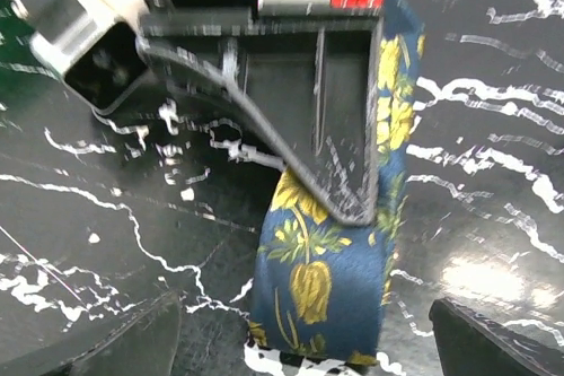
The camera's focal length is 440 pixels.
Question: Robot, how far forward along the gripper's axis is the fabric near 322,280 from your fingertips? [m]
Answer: 0.011 meters

